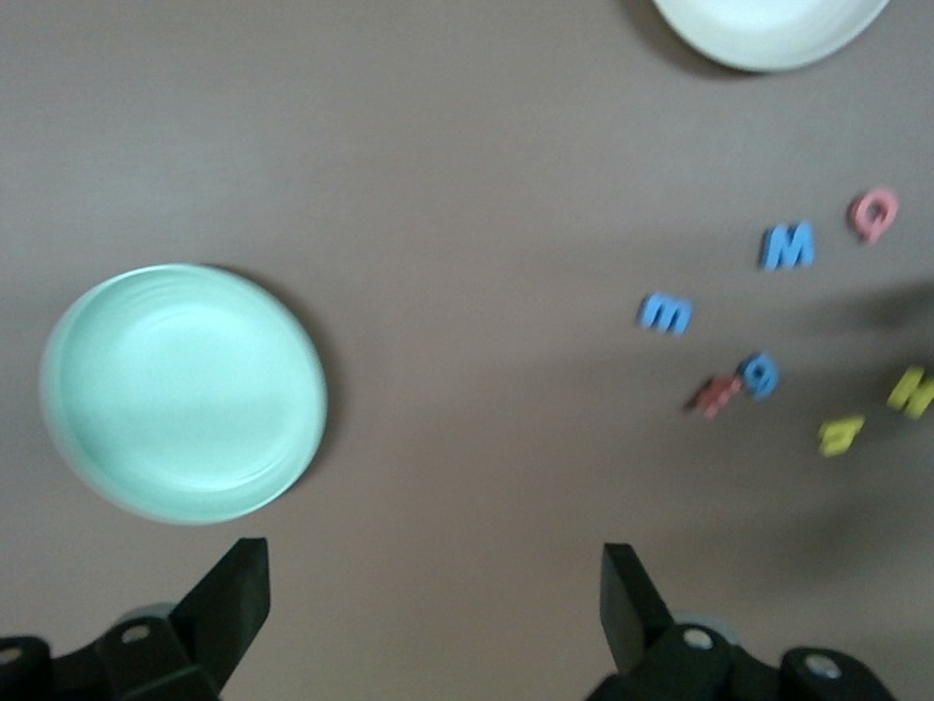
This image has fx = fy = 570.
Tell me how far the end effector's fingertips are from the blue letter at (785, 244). Looks like 40.7 cm.
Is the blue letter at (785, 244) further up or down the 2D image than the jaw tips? In the 2D image, the blue letter at (785, 244) appears further up.
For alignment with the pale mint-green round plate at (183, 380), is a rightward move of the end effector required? no
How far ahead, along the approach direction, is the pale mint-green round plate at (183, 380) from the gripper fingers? 27.4 cm from the fingertips.
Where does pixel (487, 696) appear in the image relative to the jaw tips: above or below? Pixel (487, 696) appears below the jaw tips in the image.
